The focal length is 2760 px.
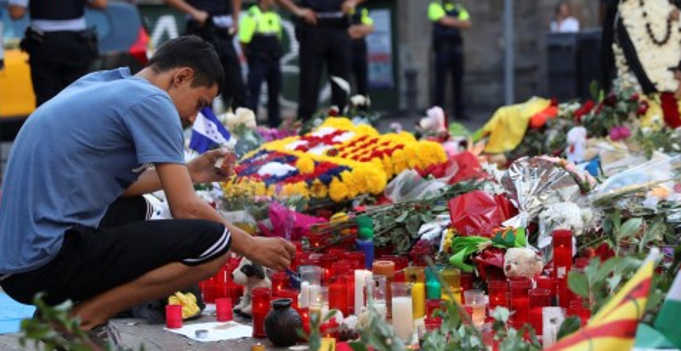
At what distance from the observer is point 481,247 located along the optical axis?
42.8 feet

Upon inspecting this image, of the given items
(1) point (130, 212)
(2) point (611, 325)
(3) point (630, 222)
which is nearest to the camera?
(2) point (611, 325)

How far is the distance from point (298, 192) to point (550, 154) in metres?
4.46

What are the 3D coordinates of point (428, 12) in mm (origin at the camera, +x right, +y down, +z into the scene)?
(1435, -2661, 44984)

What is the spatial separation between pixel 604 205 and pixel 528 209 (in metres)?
0.38

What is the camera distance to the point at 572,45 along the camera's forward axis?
35.3m

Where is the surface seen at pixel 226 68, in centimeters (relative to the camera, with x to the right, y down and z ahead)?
(-98, -92, 2374)

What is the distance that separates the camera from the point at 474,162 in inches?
665

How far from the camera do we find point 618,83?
20695 millimetres

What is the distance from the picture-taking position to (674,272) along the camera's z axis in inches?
335

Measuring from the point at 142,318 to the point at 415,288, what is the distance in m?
1.44

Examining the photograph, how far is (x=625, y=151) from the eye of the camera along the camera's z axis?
18.8 metres

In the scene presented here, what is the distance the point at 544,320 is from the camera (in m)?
10.3

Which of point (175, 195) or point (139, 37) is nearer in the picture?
point (175, 195)

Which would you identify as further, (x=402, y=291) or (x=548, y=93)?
(x=548, y=93)

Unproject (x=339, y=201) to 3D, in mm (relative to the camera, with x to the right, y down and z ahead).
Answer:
(-4, 151, 16161)

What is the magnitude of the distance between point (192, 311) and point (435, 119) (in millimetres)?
7867

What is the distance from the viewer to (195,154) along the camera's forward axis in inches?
644

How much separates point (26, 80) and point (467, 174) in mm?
12908

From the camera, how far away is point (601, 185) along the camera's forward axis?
14621mm

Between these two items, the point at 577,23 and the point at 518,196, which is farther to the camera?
the point at 577,23

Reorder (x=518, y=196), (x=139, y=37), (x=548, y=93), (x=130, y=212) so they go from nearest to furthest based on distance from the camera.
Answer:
(x=130, y=212) → (x=518, y=196) → (x=139, y=37) → (x=548, y=93)

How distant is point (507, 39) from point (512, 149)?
32.4 ft
